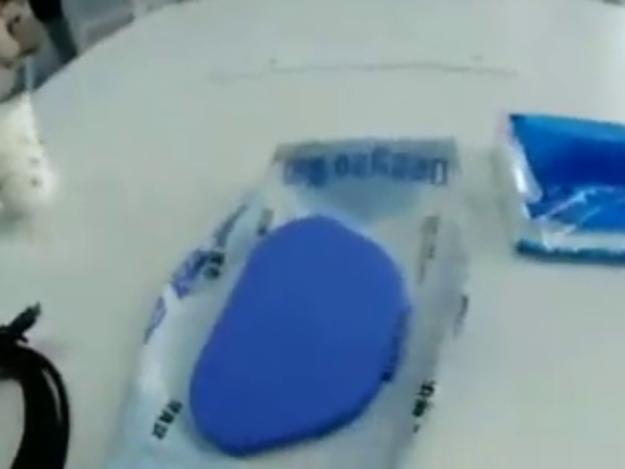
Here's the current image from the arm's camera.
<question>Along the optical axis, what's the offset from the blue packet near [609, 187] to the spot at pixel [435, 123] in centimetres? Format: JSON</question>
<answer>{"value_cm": 9.4}</answer>
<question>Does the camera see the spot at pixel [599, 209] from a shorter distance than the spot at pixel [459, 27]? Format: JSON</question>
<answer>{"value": true}</answer>
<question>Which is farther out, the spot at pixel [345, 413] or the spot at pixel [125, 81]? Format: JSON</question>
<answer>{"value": "spot at pixel [125, 81]"}</answer>
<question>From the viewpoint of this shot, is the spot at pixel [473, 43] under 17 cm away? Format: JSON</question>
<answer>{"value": false}</answer>
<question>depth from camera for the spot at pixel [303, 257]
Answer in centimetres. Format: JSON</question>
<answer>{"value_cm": 17.9}</answer>
